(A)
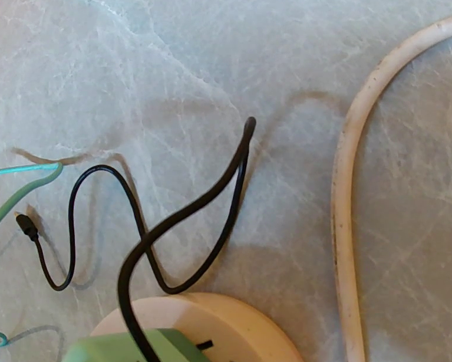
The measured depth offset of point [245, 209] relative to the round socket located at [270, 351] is 39 millimeters.
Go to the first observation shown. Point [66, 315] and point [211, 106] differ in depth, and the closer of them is point [211, 106].
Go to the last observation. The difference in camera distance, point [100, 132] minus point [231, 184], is 51 millimeters.
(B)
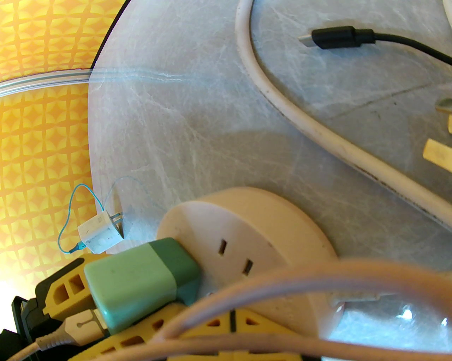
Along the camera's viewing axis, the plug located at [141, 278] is 81 millimeters out.
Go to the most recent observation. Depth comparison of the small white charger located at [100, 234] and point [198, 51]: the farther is the small white charger located at [100, 234].
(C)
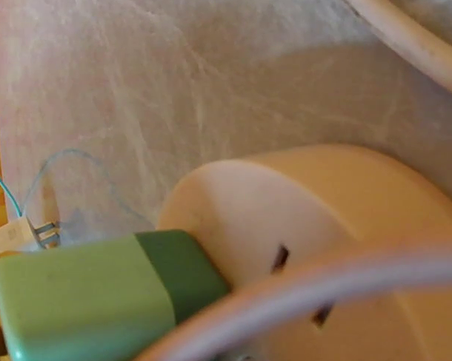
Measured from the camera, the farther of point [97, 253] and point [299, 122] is point [299, 122].
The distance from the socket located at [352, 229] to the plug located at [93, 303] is 49 millimeters.
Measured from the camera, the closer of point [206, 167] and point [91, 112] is point [206, 167].
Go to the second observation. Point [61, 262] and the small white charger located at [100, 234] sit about 370 millimeters from each other.
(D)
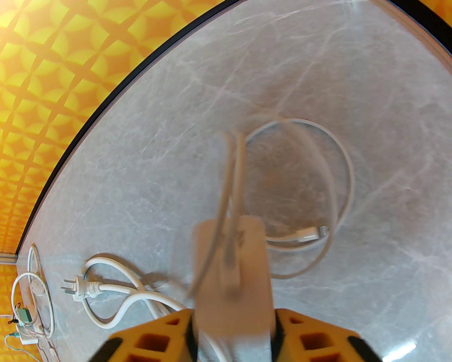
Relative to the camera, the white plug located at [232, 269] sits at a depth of 88 millimeters.
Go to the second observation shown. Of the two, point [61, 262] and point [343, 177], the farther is point [61, 262].
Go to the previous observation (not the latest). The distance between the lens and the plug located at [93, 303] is 89 millimeters.
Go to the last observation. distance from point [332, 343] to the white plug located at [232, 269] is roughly 47 millimeters
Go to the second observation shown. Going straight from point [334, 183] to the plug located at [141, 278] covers 82 millimeters.
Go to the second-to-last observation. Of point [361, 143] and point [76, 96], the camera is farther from point [76, 96].
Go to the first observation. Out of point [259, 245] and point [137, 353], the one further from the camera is point [259, 245].
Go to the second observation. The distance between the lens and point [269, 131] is 103 millimeters.
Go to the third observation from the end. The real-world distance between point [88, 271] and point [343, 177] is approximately 104 millimeters.
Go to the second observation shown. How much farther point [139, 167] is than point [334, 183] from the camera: 147 millimeters.
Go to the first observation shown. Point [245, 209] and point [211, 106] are 50 millimeters apart.
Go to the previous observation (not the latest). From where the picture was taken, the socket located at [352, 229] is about 78 millimeters away.
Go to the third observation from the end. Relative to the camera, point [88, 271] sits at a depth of 76 millimeters.
